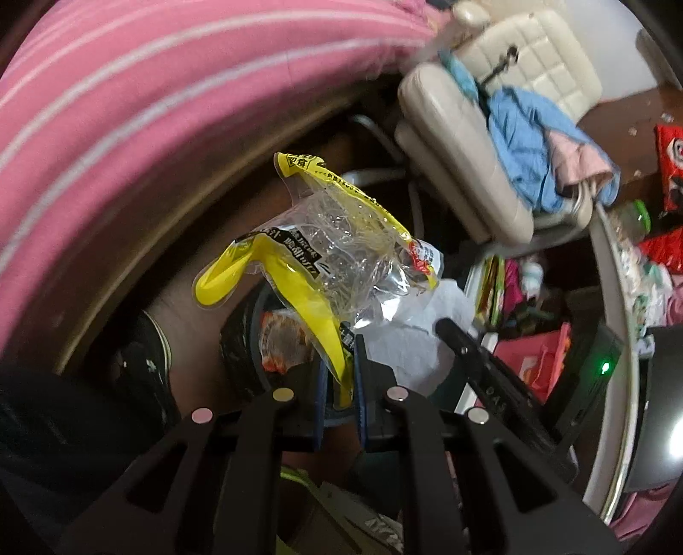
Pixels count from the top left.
**which one closer to camera, the spot at pixel <423, 59> or the spot at pixel <182, 230>?**
the spot at pixel <182, 230>

**How far is the spot at pixel <387, 264> from me, looking through this camera (millimetres)?**
134 millimeters

**the depth at the spot at pixel <337, 366> (millimetres)?**
108 millimeters

